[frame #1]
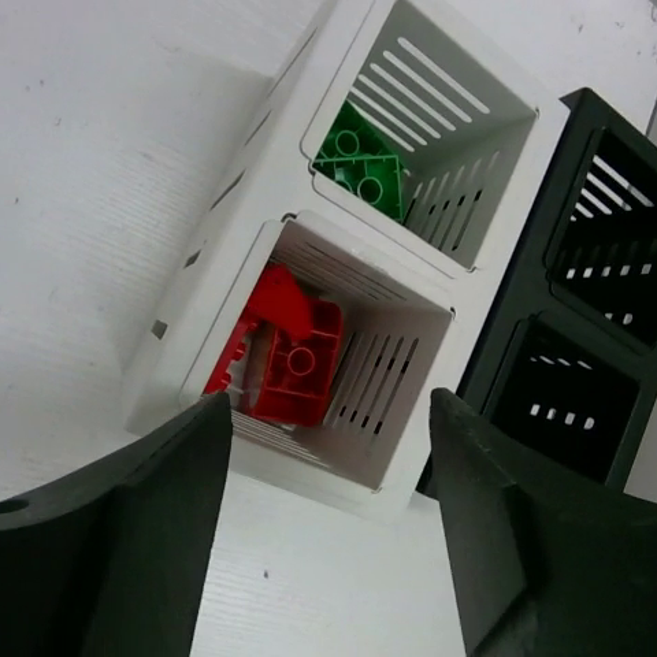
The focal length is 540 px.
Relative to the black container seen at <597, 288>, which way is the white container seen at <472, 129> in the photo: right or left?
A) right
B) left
B

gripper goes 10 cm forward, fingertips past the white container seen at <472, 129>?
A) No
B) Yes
A

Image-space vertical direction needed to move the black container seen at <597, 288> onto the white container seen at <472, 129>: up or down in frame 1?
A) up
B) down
A

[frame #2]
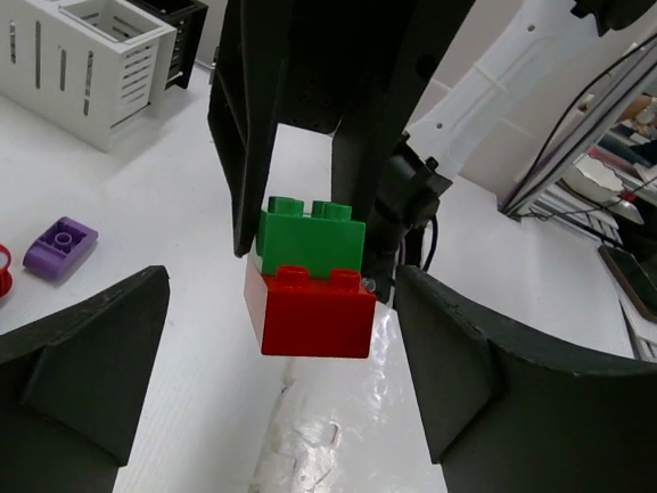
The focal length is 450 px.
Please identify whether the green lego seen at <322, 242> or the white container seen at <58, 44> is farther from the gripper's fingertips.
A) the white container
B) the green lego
A

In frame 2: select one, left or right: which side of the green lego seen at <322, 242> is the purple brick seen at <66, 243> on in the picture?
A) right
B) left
B

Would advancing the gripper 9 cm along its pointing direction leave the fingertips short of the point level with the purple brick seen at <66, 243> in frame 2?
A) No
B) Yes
B

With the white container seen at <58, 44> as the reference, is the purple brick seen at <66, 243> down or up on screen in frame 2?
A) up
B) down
B

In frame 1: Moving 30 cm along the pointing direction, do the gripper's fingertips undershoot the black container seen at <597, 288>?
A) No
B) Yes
A

